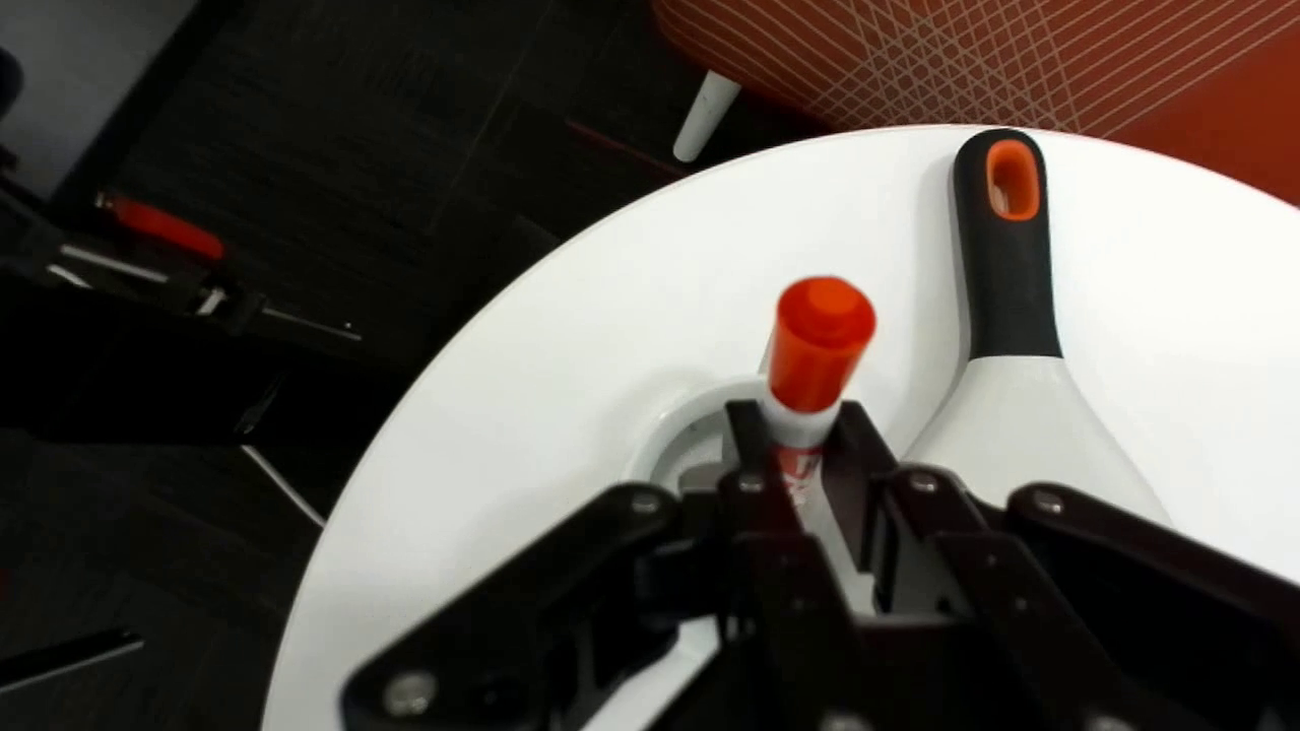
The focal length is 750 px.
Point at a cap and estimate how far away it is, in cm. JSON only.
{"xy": [824, 331], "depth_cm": 12.6}
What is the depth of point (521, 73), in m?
1.143
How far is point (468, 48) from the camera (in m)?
1.148
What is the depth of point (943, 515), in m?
0.117
